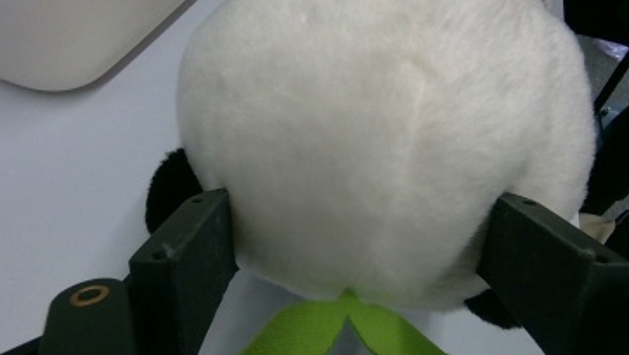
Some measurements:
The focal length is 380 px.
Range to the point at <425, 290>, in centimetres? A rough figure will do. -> 9 centimetres
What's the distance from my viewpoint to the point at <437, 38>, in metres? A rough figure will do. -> 0.08 metres
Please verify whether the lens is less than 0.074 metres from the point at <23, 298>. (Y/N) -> N
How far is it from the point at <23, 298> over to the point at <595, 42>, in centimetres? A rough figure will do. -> 207 centimetres
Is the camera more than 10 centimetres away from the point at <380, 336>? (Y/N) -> N
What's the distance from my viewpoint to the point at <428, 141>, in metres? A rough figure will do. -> 0.08 metres
